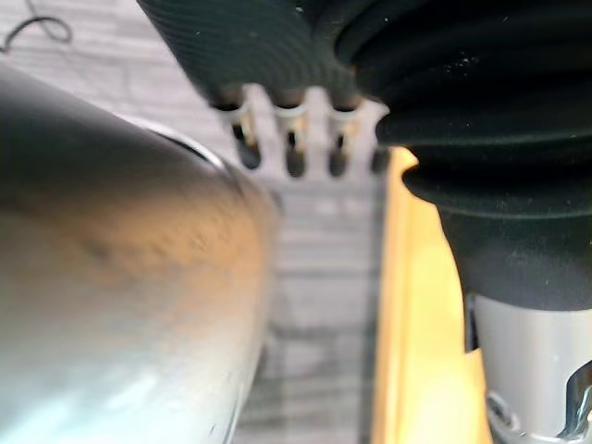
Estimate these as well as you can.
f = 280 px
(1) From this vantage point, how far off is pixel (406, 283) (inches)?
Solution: 15.0
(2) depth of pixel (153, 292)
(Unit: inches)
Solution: 3.3
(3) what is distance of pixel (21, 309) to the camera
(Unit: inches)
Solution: 2.4
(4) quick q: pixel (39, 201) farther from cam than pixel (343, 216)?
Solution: no
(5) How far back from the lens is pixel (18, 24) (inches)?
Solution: 17.3
